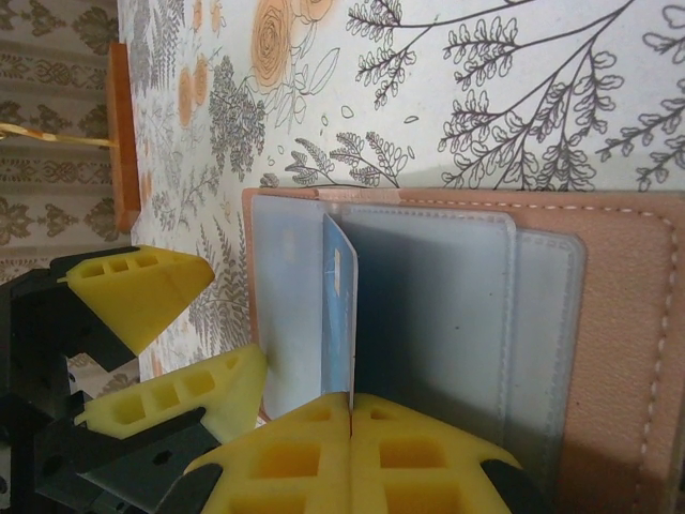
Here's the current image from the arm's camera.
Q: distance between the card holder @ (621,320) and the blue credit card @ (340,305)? It's about 0.063 metres.
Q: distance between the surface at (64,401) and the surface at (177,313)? It's about 0.063 metres.
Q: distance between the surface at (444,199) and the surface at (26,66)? It's about 0.732 metres.
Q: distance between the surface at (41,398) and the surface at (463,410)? It's about 0.153 metres.
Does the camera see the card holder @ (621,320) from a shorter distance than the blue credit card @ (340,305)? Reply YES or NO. YES.
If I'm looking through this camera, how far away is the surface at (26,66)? Around 0.586 metres.
